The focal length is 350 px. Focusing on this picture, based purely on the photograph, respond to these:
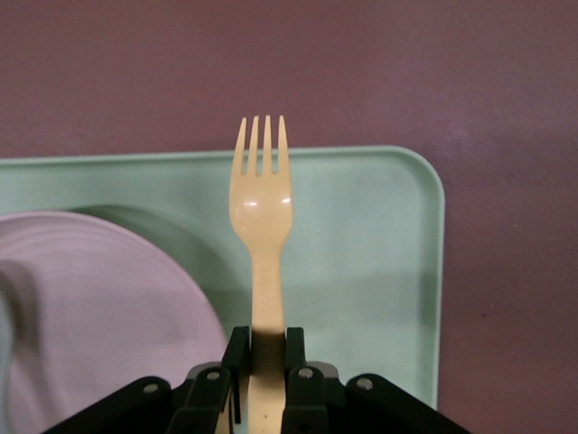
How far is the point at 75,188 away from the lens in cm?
21.1

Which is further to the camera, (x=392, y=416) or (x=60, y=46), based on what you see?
(x=60, y=46)

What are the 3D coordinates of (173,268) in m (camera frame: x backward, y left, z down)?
(-0.215, 0.072, 0.031)

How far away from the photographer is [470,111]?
0.210 m

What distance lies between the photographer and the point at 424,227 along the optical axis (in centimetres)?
21.7

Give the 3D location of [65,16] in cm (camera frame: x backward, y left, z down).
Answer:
(-19.9, 12.9, -11.6)

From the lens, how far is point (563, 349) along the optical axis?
0.236 meters

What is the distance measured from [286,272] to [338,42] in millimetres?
141

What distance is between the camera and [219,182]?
0.212 meters

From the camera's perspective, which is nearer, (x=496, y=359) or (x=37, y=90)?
(x=37, y=90)

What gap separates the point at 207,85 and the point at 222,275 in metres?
0.116

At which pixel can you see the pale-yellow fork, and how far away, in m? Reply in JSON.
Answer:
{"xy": [260, 212], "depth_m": 0.147}

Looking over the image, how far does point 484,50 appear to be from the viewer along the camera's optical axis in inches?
8.03

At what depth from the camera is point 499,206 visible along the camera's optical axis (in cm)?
21.9

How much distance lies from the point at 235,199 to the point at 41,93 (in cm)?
15.1

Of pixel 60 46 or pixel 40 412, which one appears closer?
pixel 60 46

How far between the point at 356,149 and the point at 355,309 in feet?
0.334

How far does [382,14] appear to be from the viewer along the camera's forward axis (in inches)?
7.88
